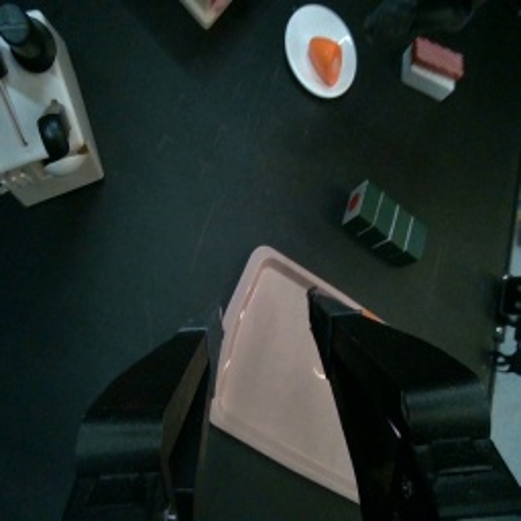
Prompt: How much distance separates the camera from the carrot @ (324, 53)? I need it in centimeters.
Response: 38.5 centimeters

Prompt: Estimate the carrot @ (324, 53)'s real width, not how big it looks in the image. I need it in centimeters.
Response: 3.6 centimeters

